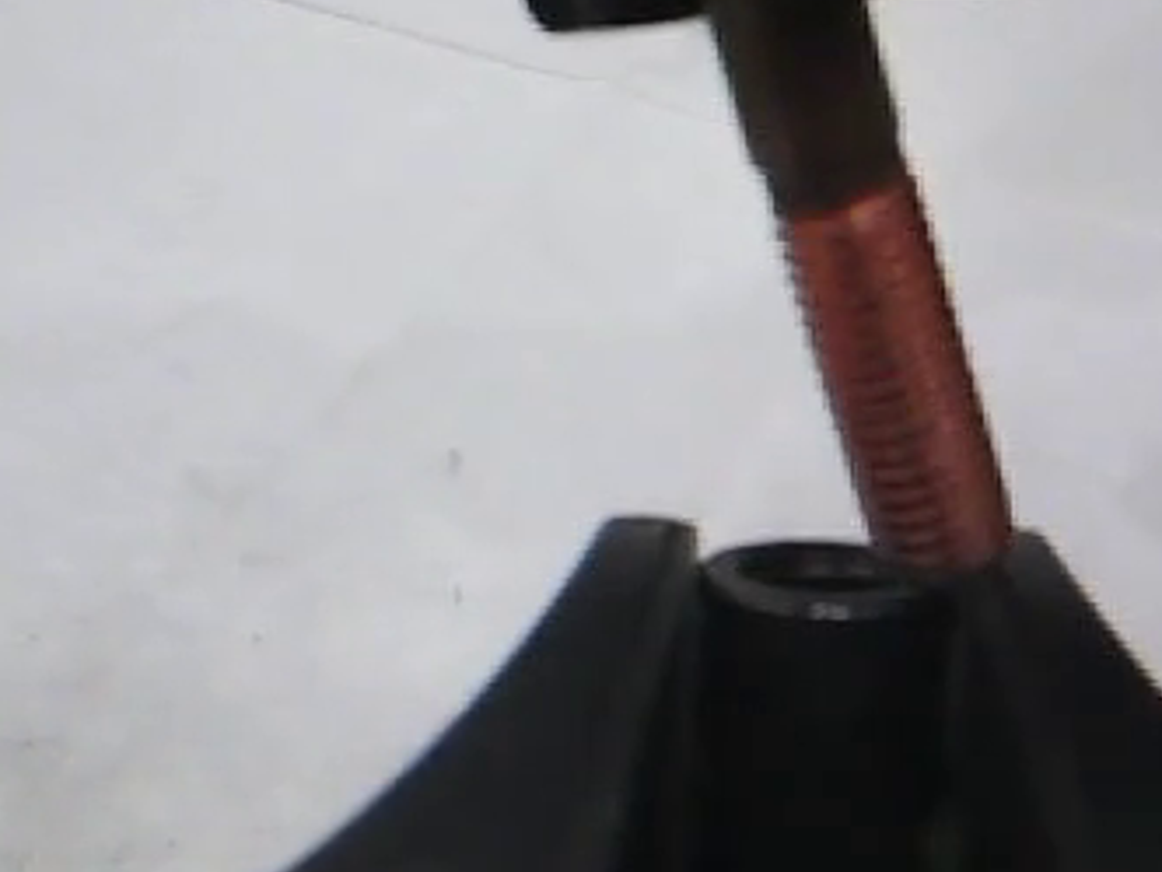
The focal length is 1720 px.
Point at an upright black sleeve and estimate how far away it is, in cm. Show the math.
Pixel: (813, 831)
Endpoints: (688, 819), (940, 832)
Apparent size = √((940 − 688)² + (832 − 819)²) = 252 px
Physical size ≈ 1.6 cm
Distance = focal length × physical size ÷ apparent size = 1720 × 1.6 ÷ 252 = 10.9 cm
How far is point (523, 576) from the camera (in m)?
0.453
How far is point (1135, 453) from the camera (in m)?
0.558
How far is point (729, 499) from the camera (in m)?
0.500
